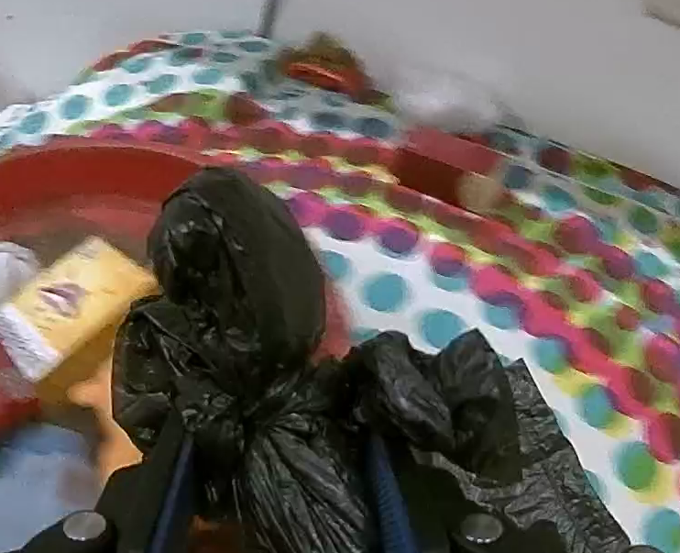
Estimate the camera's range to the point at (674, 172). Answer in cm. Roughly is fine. 34 cm
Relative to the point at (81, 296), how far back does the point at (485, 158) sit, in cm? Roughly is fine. 8 cm
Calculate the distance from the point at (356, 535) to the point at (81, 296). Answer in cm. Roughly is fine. 20 cm
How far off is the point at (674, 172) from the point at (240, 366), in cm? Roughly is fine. 36 cm
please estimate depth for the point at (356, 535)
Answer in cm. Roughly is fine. 9 cm
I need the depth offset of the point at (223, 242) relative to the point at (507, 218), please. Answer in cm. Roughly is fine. -22 cm
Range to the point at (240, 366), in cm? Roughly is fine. 10 cm
